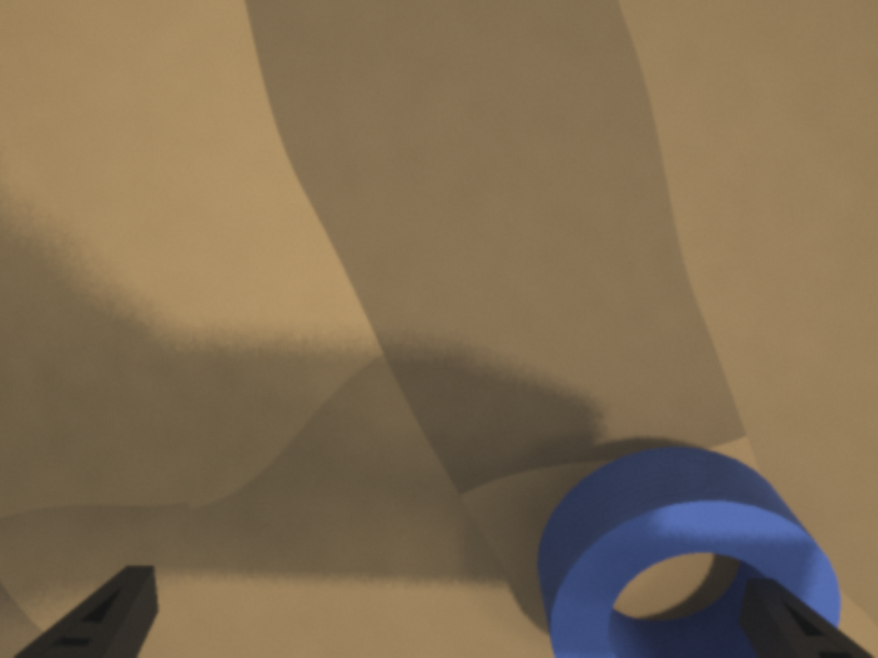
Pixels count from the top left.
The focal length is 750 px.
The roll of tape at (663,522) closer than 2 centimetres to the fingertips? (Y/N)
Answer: N
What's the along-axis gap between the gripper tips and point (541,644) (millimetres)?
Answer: That'd be 20 millimetres.
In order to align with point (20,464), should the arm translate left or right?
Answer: left
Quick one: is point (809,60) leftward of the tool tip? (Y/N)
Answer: N
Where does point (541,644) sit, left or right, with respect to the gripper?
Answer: Pretty sure it's right.
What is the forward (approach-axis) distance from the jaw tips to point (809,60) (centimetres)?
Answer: Something like 1.8 centimetres.
